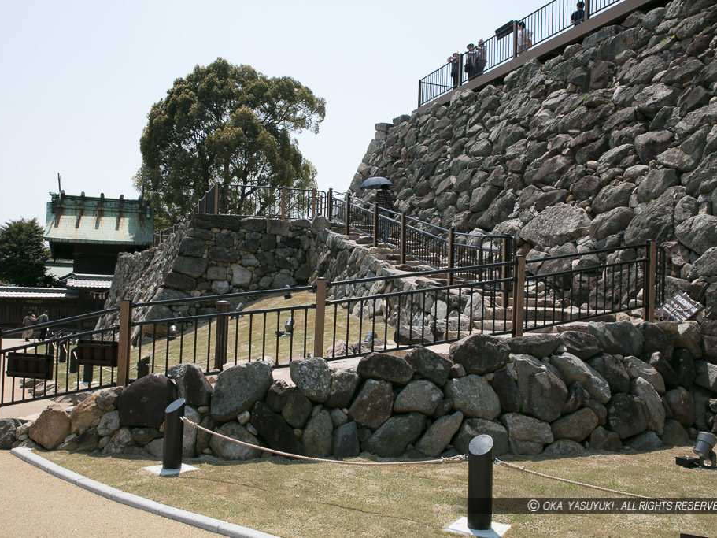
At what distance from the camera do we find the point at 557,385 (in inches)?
289

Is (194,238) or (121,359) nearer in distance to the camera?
(121,359)

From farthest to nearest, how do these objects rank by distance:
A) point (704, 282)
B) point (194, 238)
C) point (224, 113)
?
1. point (224, 113)
2. point (194, 238)
3. point (704, 282)

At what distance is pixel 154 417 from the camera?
6568 mm

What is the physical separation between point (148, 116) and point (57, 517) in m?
31.1

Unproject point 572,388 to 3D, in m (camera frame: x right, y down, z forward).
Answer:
(2.78, 1.55, 7.47)

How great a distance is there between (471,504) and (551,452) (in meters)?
3.19

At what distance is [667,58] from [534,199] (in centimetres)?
415

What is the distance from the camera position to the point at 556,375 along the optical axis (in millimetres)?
7481

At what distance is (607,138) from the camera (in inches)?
516

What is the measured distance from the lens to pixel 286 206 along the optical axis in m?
18.7

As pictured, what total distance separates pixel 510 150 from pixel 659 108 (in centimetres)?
413

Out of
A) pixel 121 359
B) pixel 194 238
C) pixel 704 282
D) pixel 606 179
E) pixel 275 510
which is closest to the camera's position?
pixel 275 510

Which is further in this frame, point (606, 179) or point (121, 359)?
point (606, 179)

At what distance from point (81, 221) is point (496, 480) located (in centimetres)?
3389

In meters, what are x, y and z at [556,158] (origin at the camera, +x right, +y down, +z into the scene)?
(4.76, -2.65, 13.83)

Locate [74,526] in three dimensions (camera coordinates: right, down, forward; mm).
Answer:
(-2167, 1963, 4460)

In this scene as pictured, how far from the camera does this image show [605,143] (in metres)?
13.1

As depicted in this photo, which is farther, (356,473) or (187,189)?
(187,189)

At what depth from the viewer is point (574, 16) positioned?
1623 cm

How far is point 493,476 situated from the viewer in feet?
19.6

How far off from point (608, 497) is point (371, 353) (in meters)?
3.04

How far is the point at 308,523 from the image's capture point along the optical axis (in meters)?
4.53
